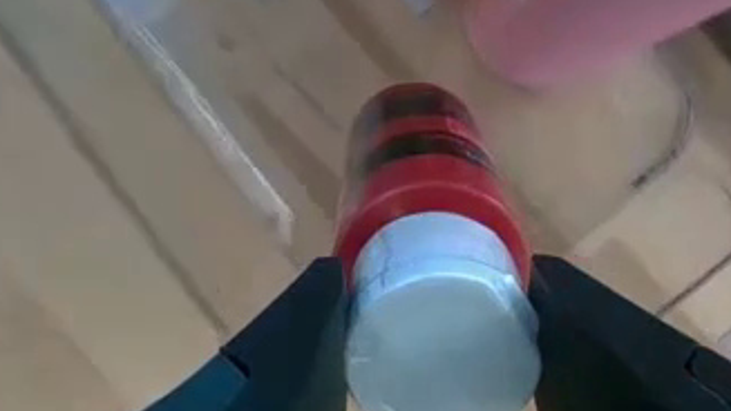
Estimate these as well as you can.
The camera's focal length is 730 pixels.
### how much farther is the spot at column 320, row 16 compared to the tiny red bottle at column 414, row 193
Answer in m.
Roughly 0.135 m.

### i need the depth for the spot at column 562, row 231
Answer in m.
Roughly 0.245 m.

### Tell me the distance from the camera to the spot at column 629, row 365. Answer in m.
Roughly 0.069 m.

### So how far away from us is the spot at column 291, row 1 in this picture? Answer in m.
Roughly 0.241 m.

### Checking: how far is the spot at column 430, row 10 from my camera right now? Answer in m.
Roughly 0.241 m.

